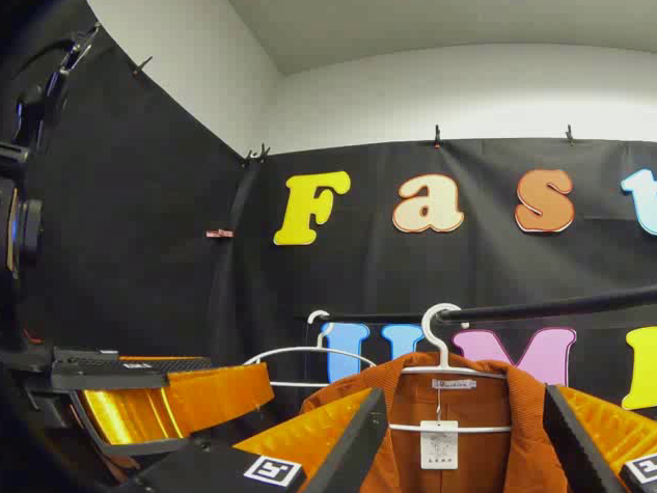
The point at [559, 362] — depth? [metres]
0.671 metres
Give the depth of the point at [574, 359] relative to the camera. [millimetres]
654 millimetres
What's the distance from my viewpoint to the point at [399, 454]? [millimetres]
365 millimetres
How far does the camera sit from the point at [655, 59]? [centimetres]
112.3 centimetres
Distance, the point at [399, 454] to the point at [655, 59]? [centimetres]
298.0 centimetres
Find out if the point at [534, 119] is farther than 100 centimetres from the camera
Yes
